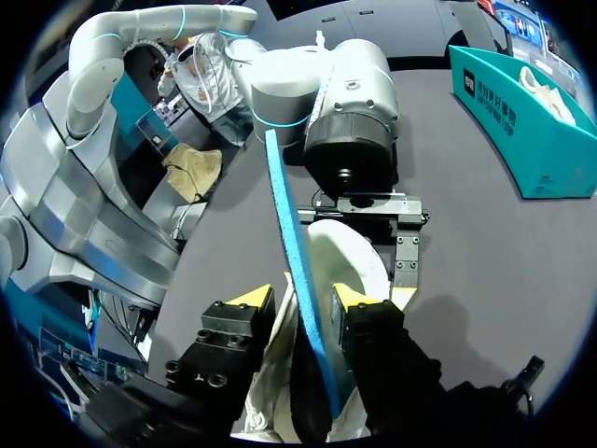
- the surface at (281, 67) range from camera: 210 mm
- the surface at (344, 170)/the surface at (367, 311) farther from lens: the surface at (344, 170)
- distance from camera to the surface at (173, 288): 311 mm
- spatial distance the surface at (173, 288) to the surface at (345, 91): 433 mm
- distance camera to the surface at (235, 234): 328 mm
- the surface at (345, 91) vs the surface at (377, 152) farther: the surface at (345, 91)
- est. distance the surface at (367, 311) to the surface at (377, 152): 94 mm
